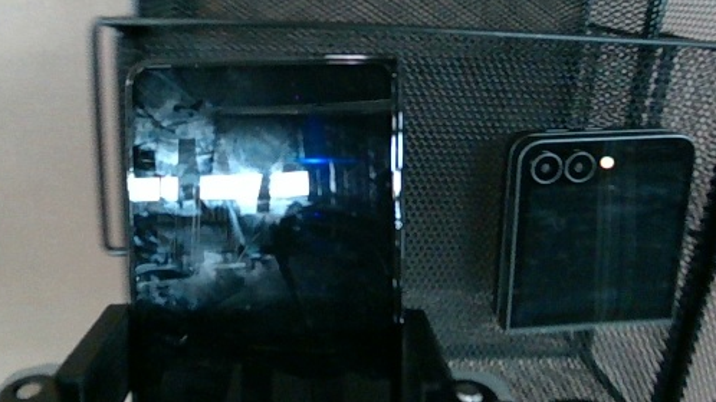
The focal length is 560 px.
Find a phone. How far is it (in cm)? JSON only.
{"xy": [595, 198], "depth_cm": 21.1}
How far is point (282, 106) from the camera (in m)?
0.136
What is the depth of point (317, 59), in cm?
13.5
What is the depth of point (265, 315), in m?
0.139
